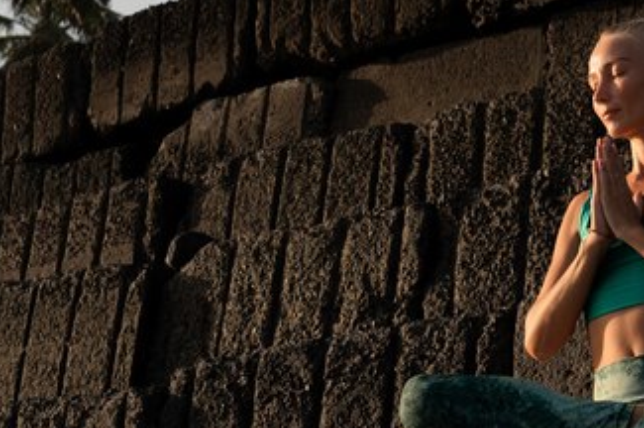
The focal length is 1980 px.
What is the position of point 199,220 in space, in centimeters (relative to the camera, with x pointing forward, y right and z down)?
(635, -39, 2)

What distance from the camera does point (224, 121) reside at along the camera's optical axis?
6919 mm

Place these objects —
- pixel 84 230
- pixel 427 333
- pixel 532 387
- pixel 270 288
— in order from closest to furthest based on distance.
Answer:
pixel 532 387
pixel 427 333
pixel 270 288
pixel 84 230

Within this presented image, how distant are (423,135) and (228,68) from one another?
4.63 feet

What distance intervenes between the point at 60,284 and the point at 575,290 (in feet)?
9.26

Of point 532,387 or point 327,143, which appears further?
point 327,143

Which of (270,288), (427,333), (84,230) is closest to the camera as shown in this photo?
(427,333)

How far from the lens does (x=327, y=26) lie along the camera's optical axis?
663 centimetres

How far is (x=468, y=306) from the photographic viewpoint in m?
5.03

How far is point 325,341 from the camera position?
5056 mm

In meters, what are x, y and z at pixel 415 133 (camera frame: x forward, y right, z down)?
(5.76, 0.27, -0.23)

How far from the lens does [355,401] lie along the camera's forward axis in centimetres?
487

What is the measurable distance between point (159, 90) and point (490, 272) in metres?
2.51

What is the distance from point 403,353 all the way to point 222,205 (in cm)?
160

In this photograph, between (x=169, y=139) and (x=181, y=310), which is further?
(x=169, y=139)

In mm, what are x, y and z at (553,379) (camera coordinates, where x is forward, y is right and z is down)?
(4601, 539, 385)

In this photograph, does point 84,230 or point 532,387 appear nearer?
point 532,387

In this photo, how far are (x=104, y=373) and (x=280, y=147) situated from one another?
886 mm

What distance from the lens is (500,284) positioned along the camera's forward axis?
4.99 metres

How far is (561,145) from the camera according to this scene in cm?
526

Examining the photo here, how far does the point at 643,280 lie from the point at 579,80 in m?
1.73

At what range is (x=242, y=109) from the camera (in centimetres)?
686

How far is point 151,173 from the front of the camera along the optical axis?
23.1ft
